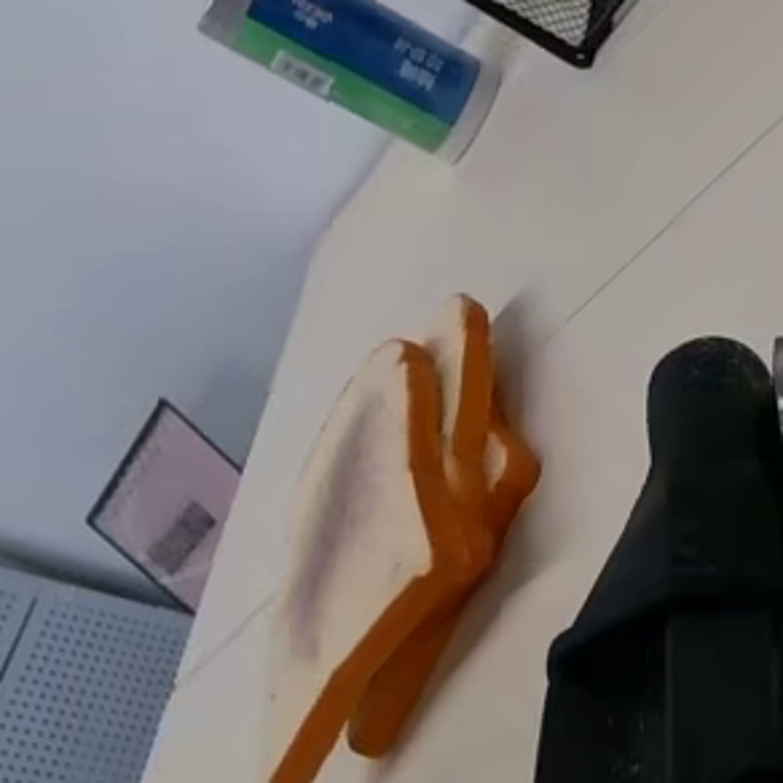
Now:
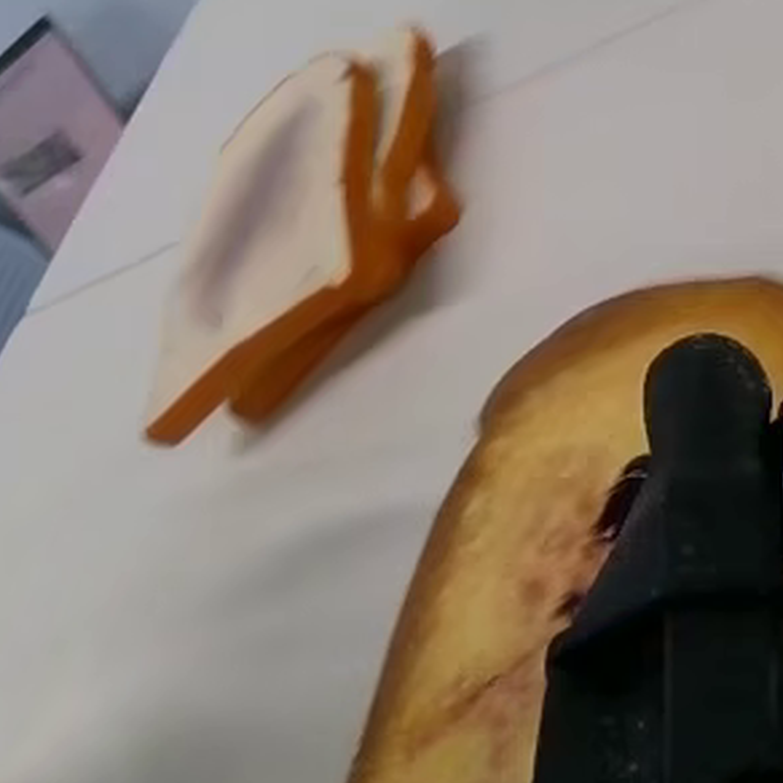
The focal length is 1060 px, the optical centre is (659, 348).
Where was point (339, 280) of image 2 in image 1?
[424, 570]
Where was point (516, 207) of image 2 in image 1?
[594, 442]
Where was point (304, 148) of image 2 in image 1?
[372, 443]
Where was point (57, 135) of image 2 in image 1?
[191, 507]
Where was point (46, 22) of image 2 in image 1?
[164, 403]
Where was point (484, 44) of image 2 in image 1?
[532, 293]
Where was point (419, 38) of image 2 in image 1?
[469, 304]
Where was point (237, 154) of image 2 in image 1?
[316, 469]
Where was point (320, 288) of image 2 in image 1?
[407, 584]
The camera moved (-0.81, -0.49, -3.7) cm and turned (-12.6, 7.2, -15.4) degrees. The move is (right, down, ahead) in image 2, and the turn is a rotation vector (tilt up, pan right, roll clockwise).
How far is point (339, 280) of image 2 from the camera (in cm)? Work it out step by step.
In image 1: (424, 570)
Lens distortion: small
Corrected for the turn = (424, 570) rotated by (12.6, -7.2, 15.4) degrees = (264, 250)
Parallax in x = 264 - 339 = -75 px
Pixels from centre = 264 - 659 = -395 px
Depth = (focal length * move right - pixels from centre * move ahead) / parallax = (1060 * (-0.81) - (-395) * (-3.7)) / (-75) = (-858.6 - 1461.5) / (-75) = -2320.1 / (-75) = 30.9 cm
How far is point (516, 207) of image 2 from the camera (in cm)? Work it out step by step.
In image 1: (594, 442)
Lens distortion: small
Corrected for the turn = (594, 442) rotated by (12.6, -7.2, 15.4) degrees = (467, 171)
Parallax in x = 467 - 516 = -49 px
Pixels from centre = 467 - 659 = -192 px
Depth = (focal length * move right - pixels from centre * move ahead) / parallax = (1060 * (-0.81) - (-192) * (-3.7)) / (-49) = (-858.6 - 710.4) / (-49) = -1569 / (-49) = 32.0 cm
